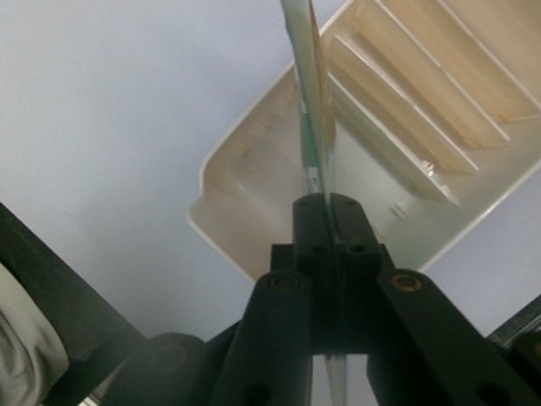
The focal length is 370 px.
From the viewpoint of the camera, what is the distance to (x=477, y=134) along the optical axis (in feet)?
0.831

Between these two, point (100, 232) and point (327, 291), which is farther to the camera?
point (100, 232)

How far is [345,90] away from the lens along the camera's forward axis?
268 mm

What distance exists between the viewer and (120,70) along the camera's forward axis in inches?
11.82

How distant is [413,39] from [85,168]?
10.89 inches

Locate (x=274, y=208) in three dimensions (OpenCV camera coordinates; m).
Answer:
(0.004, 0.005, 0.301)

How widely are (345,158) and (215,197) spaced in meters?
0.105

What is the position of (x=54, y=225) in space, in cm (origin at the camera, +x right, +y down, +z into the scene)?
(-19.0, 2.0, 33.6)

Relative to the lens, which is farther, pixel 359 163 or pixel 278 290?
pixel 359 163

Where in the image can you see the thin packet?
(311, 93)

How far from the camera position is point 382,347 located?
7.0 cm

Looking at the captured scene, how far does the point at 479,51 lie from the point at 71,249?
360mm

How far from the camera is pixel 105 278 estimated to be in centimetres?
33.9

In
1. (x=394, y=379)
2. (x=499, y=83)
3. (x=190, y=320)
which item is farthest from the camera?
(x=190, y=320)

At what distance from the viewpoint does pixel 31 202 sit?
334 millimetres

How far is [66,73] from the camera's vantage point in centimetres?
30.7

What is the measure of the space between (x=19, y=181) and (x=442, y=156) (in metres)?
0.353

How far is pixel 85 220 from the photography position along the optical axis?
330mm
